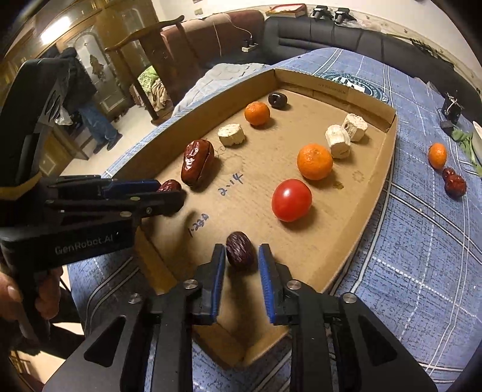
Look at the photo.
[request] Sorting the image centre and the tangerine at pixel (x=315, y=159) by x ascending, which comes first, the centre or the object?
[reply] the centre
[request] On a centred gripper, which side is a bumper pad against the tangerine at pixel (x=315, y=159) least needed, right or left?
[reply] left
